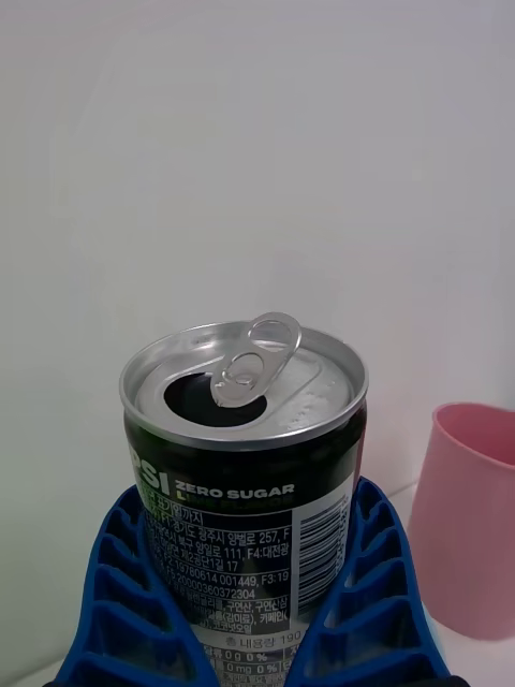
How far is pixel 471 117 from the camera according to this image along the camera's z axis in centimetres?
51.7

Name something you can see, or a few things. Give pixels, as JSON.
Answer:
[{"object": "can", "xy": [245, 451]}]

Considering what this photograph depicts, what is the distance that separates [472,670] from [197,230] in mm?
528

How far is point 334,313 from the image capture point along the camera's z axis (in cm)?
48.2

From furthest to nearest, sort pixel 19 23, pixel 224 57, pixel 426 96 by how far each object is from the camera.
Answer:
1. pixel 426 96
2. pixel 224 57
3. pixel 19 23

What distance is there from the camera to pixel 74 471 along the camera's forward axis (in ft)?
1.179

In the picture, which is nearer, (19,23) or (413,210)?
(19,23)

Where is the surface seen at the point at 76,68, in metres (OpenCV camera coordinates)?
(-0.118, -0.183, 0.276)

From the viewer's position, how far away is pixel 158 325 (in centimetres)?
36.2

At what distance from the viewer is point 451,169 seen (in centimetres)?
52.4

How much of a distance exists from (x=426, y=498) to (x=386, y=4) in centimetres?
52.3

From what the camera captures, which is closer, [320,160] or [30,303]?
[30,303]

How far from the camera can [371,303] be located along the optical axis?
514mm

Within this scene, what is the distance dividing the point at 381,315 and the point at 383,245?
8.7 cm

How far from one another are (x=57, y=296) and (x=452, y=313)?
53.5 cm

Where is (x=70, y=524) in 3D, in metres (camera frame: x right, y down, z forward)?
(-0.165, 0.159, 0.372)

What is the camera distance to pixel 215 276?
1.250 feet

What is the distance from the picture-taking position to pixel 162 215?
1.107ft
